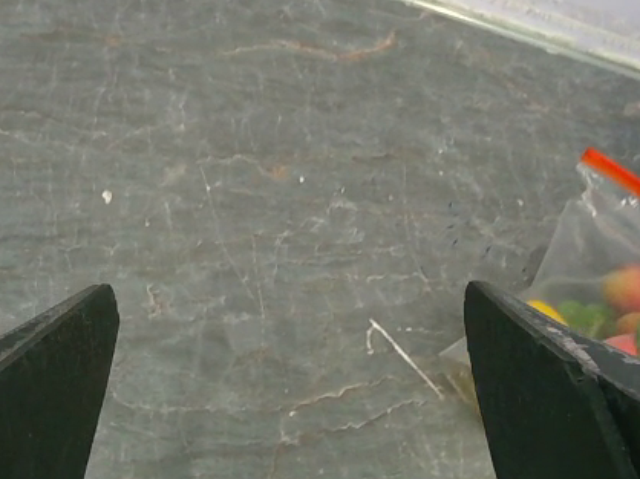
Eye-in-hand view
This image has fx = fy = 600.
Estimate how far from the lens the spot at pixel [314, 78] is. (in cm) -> 52.3 cm
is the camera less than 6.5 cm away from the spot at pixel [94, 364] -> no
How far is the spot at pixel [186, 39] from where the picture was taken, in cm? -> 50.8 cm
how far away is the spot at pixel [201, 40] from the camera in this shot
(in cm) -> 51.2 cm
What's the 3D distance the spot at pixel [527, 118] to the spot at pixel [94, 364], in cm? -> 52.6 cm
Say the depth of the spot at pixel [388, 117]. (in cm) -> 52.2 cm
